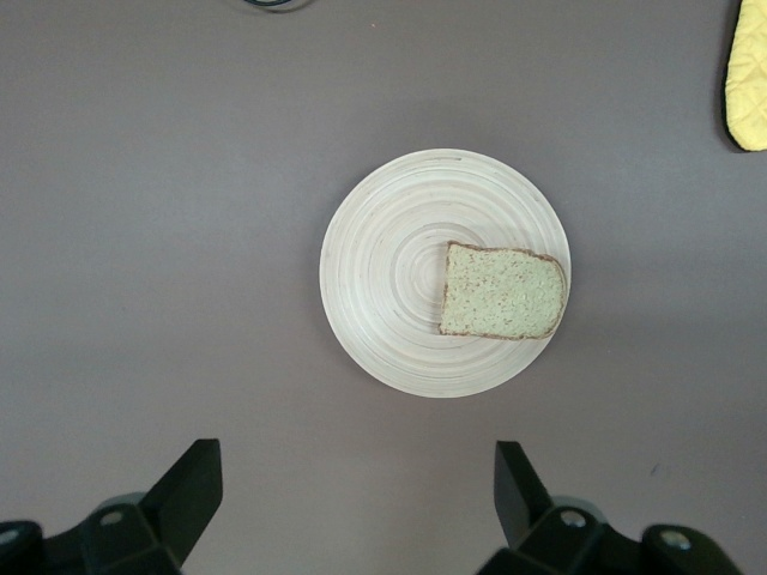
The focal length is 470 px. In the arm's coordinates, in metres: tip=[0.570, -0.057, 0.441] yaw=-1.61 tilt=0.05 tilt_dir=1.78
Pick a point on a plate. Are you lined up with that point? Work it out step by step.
Plate: pixel (429, 198)
Where the gripper would land: (396, 307)
Gap right in the image ≈ 0.044 m
Gap up in the image ≈ 0.136 m
Image right, in the arm's axes = (cos(yaw), sin(yaw)) = (cos(-1.61), sin(-1.61)) = (-0.039, -0.999)
Image up, in the arm's axes = (-sin(yaw), cos(yaw)) = (0.999, -0.039)
Move = gap right × image right + gap up × image up = 0.044 × (-0.039, -0.999) + 0.136 × (0.999, -0.039) = (0.134, -0.049) m
Goal = tip + move = (0.570, -0.057) + (0.134, -0.049) = (0.704, -0.106) m
Length of the move = √(0.134² + (-0.049)²) = 0.143 m
Lined up (within 0.02 m)? 0.143 ≥ 0.02, so no
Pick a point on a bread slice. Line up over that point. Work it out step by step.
Bread slice: pixel (505, 292)
Where the gripper would land: (396, 307)
Gap right in the image ≈ 0.132 m
Gap up in the image ≈ 0.019 m
Image right, in the arm's axes = (cos(yaw), sin(yaw)) = (cos(-1.61), sin(-1.61)) = (-0.039, -0.999)
Image up, in the arm's axes = (-sin(yaw), cos(yaw)) = (0.999, -0.039)
Move = gap right × image right + gap up × image up = 0.132 × (-0.039, -0.999) + 0.019 × (0.999, -0.039) = (0.014, -0.133) m
Goal = tip + move = (0.570, -0.057) + (0.014, -0.133) = (0.584, -0.190) m
Length of the move = √(0.014² + (-0.133)²) = 0.134 m
Lined up already (within 0.02 m)? 0.134 ≥ 0.02, so no
